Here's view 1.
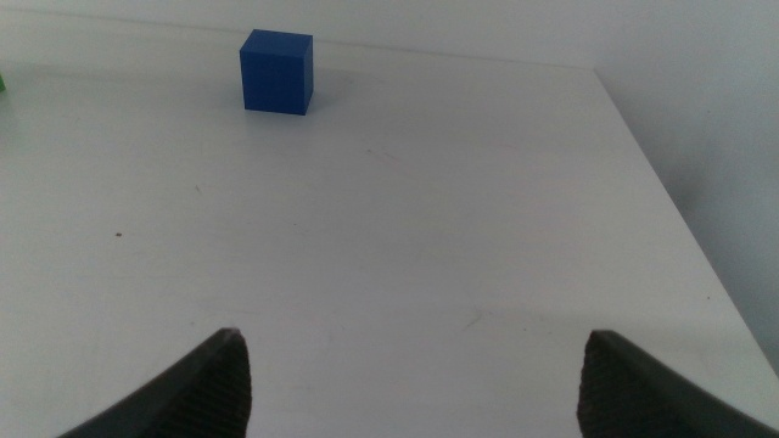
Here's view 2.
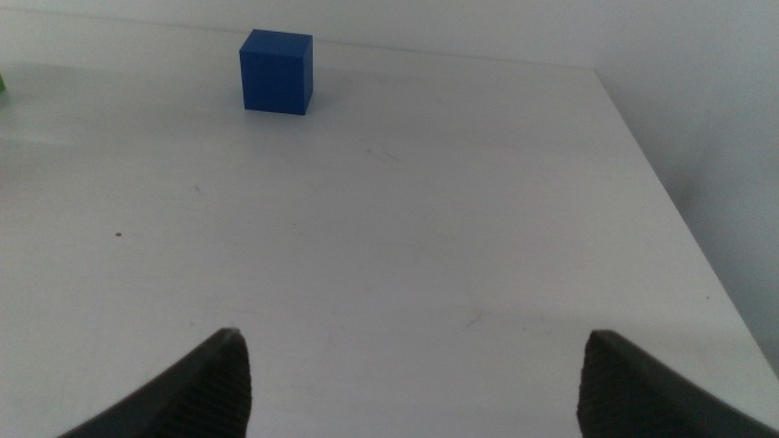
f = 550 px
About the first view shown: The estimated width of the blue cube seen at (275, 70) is 6.0 cm.
